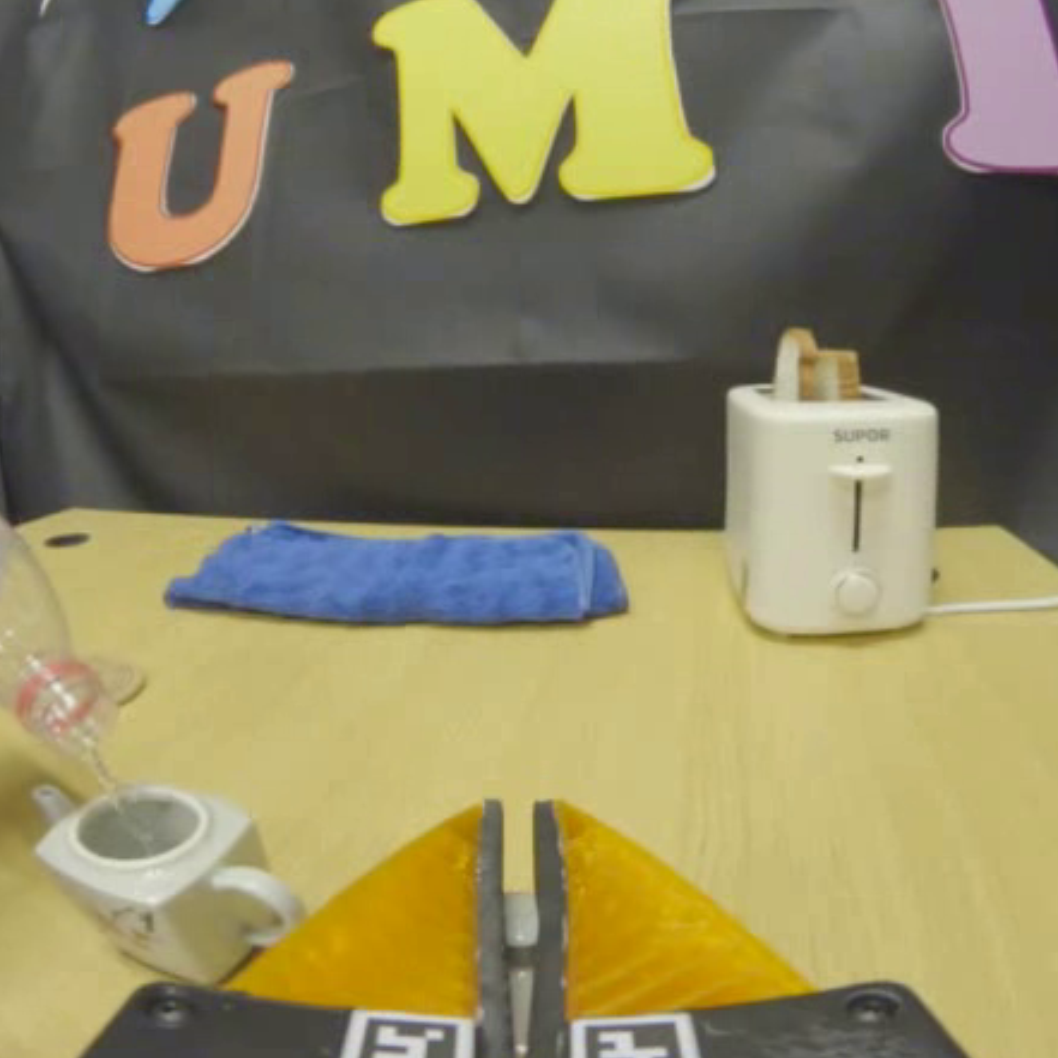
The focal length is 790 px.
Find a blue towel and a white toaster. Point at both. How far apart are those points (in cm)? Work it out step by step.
Blue towel: at (291, 569), depth ≈ 63.1 cm
White toaster: at (824, 457), depth ≈ 45.5 cm
Gap across the image ≈ 38.2 cm
Depth gap = 63.1 − 45.5 = 17.6 cm
Total distance = √(gap across the image² + depth gap²) = √(38.2² + 17.6²) = 42.1 cm
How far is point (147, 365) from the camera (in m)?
1.044
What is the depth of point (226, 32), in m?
0.912
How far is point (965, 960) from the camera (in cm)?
19.2
